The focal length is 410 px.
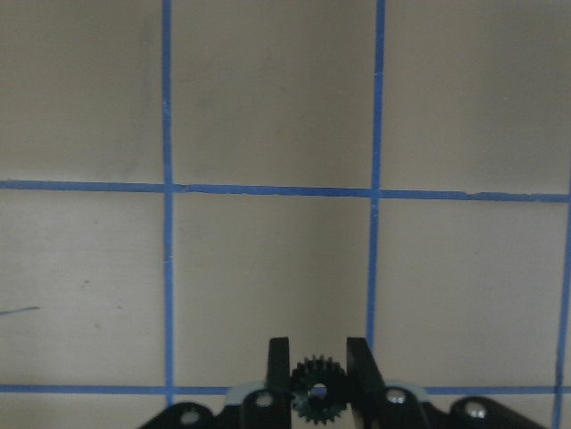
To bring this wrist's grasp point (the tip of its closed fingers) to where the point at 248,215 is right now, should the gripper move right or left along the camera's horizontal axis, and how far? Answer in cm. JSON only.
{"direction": "left", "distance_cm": 6.0}

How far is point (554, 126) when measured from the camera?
1.582 feet

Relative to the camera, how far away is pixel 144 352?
0.487 meters

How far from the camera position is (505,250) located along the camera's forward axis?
1.619 feet

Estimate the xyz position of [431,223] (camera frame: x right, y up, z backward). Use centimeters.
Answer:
(16.6, -1.4, -48.7)

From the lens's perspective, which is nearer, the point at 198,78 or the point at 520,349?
the point at 198,78

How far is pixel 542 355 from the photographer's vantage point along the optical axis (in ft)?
1.664

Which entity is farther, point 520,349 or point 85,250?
point 520,349

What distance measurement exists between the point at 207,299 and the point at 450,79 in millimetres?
380

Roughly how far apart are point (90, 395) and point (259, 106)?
394mm

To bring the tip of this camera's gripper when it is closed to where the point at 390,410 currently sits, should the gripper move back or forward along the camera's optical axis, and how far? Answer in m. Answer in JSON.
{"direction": "back", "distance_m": 0.053}

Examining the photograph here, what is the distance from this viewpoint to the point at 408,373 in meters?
0.502

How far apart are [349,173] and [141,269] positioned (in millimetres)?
265

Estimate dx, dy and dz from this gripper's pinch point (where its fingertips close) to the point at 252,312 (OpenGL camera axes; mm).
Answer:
(-55, -59, -329)

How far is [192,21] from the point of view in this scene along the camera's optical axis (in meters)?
0.456

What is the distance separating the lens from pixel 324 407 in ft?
0.485

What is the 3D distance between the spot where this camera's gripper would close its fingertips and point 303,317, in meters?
0.338

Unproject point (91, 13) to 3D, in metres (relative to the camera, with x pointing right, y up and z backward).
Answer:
(-0.219, 0.217, -0.451)

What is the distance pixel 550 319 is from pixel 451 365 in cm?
13.5

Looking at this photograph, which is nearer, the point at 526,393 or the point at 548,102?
the point at 548,102

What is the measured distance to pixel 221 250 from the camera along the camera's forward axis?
48.0cm

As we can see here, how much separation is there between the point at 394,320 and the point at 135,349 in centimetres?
31.1

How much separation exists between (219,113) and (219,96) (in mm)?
19

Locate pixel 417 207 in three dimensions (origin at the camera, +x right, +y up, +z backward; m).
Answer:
(0.150, 0.005, -0.485)

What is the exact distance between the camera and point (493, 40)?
0.470 meters
